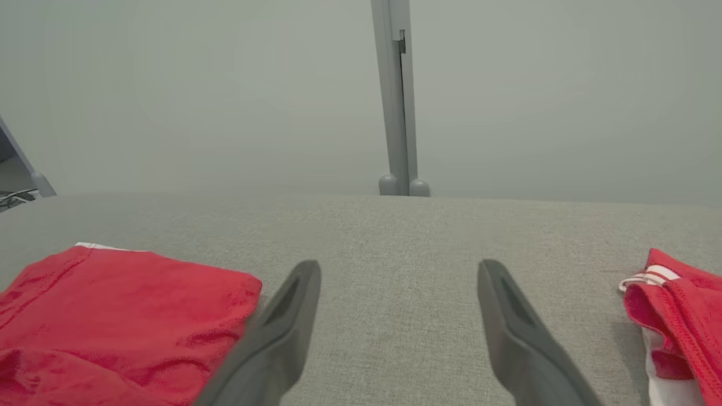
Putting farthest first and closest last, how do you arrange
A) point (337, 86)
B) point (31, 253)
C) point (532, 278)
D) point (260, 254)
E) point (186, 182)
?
point (186, 182)
point (337, 86)
point (31, 253)
point (260, 254)
point (532, 278)

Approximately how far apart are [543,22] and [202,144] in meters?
0.70

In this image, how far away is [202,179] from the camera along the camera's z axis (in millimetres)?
940

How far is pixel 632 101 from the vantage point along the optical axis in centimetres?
58.0

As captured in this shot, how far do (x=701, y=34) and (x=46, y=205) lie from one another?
0.96 m

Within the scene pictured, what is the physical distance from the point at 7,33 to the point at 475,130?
0.99 metres

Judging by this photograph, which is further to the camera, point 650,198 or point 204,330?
point 650,198

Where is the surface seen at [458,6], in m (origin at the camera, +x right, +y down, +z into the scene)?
(0.146, -0.293, 0.593)

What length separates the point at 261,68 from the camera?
29.67 inches

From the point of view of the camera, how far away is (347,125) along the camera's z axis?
0.77 metres

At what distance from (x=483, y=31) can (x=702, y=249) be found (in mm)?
428

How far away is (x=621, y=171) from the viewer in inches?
24.98

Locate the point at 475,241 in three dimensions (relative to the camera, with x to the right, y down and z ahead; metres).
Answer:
(0.108, 0.037, 0.360)

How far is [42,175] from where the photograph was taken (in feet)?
3.59

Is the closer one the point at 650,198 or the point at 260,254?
the point at 260,254

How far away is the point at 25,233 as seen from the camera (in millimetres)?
504

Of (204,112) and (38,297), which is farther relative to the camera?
(204,112)

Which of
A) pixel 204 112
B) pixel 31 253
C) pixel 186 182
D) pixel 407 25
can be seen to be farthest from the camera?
pixel 186 182

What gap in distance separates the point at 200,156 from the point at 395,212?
631 mm

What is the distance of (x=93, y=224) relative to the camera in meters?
0.49

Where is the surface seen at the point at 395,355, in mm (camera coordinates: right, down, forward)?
(23, 103, 255)

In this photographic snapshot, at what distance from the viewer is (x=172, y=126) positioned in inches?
34.75

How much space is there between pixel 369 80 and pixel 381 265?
457 millimetres
